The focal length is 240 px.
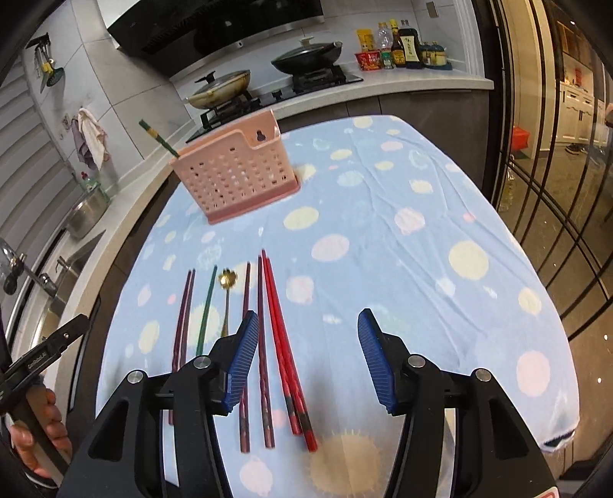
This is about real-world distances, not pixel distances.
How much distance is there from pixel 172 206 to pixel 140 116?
64.2 cm

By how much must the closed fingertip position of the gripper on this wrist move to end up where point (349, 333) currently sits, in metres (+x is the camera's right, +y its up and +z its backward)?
(0.039, -0.038, -0.092)

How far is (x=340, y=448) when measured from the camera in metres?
0.15

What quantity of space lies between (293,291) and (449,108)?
3.008ft

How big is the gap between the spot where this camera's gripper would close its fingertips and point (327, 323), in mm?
112

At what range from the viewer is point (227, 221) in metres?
0.41

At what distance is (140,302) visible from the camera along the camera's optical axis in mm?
348

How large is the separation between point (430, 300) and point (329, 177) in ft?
0.91

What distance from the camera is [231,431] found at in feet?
0.60

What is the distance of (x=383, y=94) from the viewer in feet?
2.13

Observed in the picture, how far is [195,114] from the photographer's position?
3.713ft

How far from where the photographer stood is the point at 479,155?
80.5cm

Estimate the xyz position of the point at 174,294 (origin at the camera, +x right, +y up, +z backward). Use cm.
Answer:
(-21.0, -5.9, -33.0)

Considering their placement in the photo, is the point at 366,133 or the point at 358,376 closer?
the point at 358,376

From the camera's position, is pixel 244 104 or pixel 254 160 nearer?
pixel 254 160

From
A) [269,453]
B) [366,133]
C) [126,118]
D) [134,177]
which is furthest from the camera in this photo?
[134,177]

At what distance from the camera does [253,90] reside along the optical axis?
1.06 m

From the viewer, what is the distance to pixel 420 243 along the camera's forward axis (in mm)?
262

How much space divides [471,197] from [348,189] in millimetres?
195

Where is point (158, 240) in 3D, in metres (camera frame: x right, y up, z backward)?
(-0.335, 0.039, -0.458)

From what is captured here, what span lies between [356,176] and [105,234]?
68.9 cm

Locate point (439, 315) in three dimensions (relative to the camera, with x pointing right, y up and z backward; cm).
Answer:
(12.8, -5.7, -20.1)

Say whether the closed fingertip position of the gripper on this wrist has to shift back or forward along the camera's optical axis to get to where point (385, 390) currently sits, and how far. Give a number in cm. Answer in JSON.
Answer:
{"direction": "back", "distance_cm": 5.8}

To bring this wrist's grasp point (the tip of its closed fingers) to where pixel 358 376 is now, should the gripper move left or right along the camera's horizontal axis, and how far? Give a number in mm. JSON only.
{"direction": "right", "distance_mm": 44}

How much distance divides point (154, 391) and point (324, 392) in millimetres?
163

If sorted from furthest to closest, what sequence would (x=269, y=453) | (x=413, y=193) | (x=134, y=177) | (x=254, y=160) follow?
(x=134, y=177) → (x=254, y=160) → (x=413, y=193) → (x=269, y=453)

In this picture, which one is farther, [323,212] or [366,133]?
[366,133]
